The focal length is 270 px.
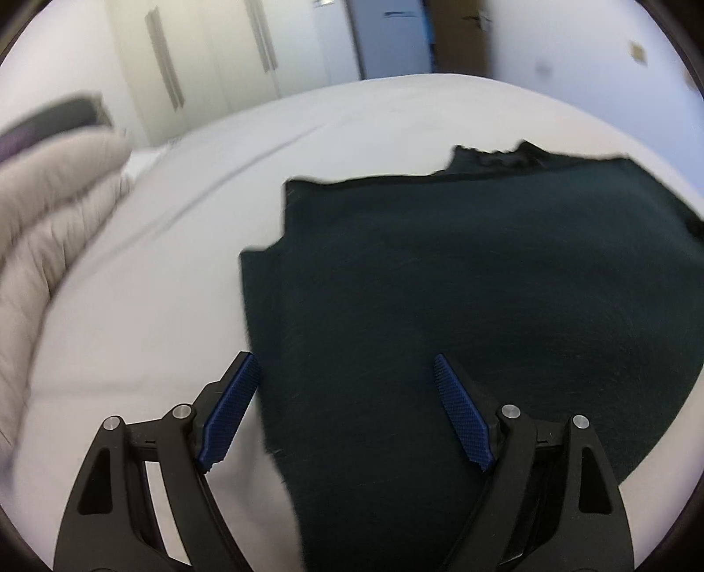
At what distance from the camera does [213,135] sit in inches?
34.47

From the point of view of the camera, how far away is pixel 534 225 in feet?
0.595

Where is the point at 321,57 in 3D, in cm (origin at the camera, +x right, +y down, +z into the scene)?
(-20.0, -186.2, 163.2)

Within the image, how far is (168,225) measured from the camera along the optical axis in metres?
0.364

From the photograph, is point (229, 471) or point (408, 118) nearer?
point (229, 471)

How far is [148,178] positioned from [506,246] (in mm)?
998

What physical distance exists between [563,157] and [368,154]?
296mm

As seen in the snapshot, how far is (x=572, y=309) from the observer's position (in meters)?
0.131

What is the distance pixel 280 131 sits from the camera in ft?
1.911

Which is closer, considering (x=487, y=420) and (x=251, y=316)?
(x=487, y=420)

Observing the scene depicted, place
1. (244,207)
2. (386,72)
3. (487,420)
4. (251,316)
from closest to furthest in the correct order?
(487,420)
(251,316)
(244,207)
(386,72)

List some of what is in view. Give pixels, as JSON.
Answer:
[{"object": "beige quilted cover", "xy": [49, 211]}, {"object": "dark green garment", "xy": [462, 286]}]

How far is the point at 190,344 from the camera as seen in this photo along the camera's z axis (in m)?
0.193

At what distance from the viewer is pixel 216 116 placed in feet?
5.875

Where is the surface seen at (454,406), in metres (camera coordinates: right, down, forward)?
(0.043, 0.047, 0.095)

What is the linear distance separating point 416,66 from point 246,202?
129.66 inches

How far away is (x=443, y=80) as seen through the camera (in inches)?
33.80

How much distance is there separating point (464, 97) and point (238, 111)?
1.958 meters
